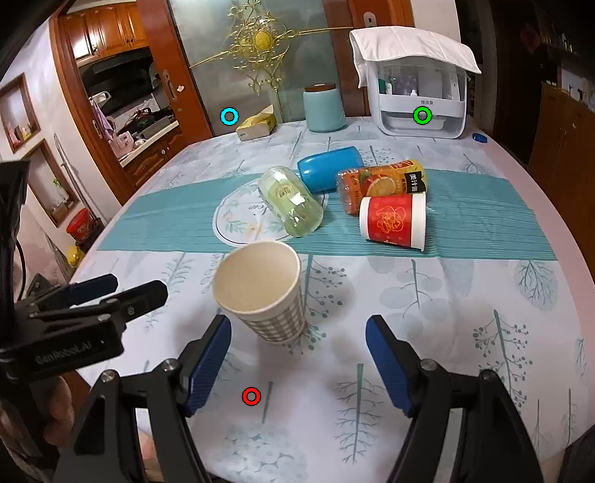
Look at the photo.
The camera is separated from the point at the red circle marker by 18.1 centimeters.
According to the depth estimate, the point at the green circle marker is 44.2 centimeters from the camera.
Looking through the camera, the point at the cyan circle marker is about 78.5 centimeters away.
